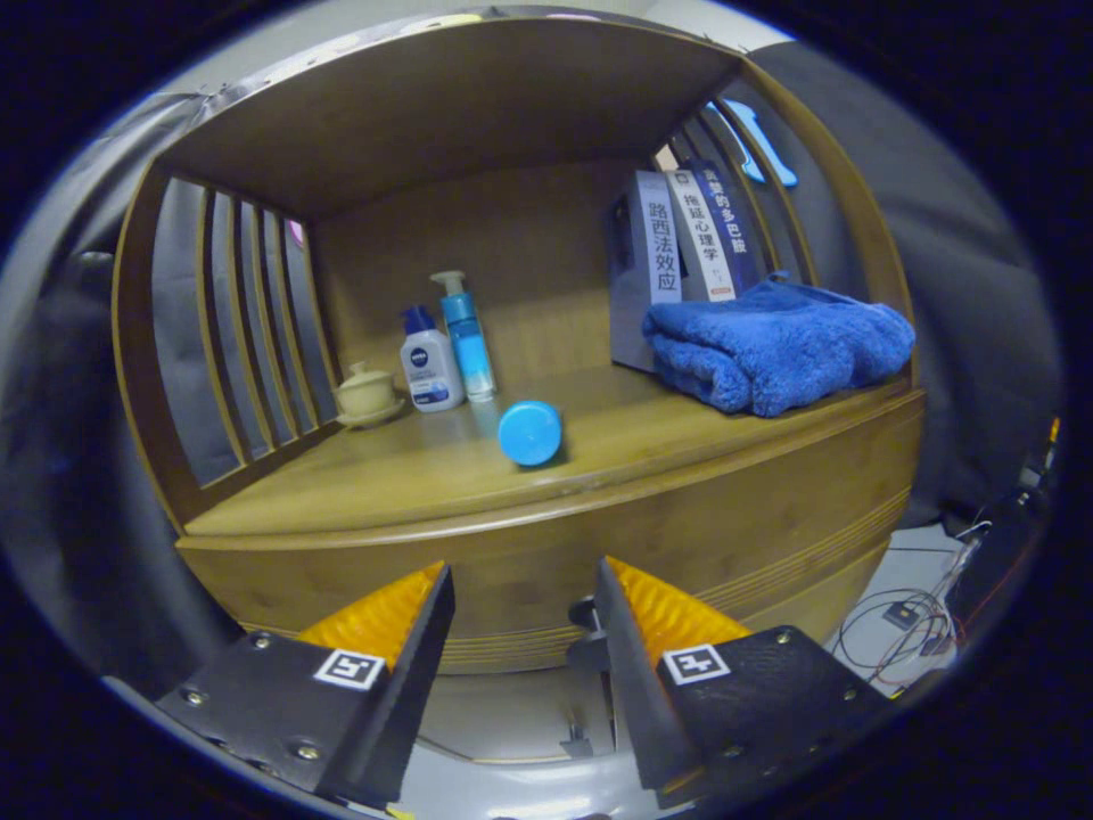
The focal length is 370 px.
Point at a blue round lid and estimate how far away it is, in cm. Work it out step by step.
Pixel: (531, 432)
Opposite edges: (498, 435), (563, 435)
Size in pixels = 563 - 498 = 65 px
Actual size ≈ 3.2 cm
Distance from the camera = focal length · actual size / size in pixels = 370 · 3.2 / 65 = 18.2 cm
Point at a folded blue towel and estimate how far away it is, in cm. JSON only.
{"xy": [778, 345], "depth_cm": 16.3}
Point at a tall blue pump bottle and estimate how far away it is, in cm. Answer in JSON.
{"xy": [465, 335], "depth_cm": 42.6}
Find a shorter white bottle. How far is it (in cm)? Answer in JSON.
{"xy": [430, 362], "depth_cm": 41.1}
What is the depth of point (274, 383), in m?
0.356
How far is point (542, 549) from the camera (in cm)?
15.0
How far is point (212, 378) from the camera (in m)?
0.246
